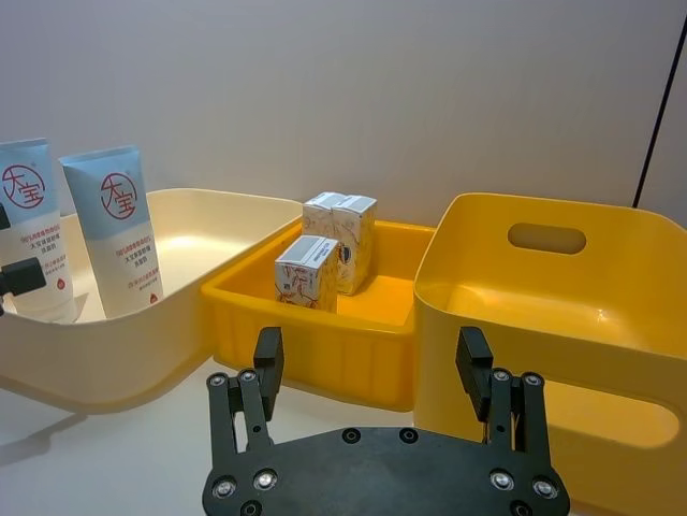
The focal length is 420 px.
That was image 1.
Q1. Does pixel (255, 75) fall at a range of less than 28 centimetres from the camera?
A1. No

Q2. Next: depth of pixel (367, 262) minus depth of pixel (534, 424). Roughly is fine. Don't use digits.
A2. Thirty-eight centimetres

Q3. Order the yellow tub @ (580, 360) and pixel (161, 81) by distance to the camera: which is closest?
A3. The yellow tub @ (580, 360)

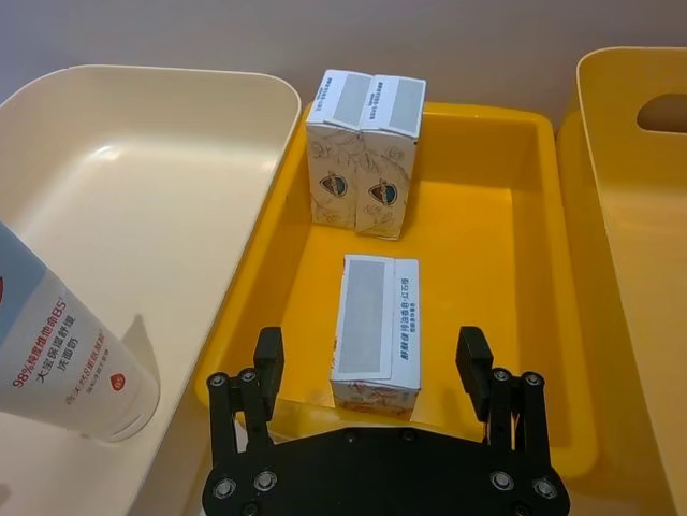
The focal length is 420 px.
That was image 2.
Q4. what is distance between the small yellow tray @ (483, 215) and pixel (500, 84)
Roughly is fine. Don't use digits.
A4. Ten centimetres

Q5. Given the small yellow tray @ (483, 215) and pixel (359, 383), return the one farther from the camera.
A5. The small yellow tray @ (483, 215)

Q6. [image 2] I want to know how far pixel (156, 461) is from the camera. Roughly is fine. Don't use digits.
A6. Seventeen centimetres

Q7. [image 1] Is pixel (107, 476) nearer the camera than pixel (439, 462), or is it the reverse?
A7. Pixel (439, 462)

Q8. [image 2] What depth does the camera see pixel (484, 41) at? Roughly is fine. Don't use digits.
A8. Twenty-nine centimetres

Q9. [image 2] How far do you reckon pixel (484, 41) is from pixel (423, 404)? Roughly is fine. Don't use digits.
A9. Twenty-four centimetres

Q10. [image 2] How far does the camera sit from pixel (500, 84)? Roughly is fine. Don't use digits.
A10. Thirty-one centimetres

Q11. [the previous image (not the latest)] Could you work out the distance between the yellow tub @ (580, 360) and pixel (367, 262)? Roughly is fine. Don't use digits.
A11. Thirty-two centimetres

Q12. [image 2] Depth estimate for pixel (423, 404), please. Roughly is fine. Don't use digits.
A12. Twenty-six centimetres

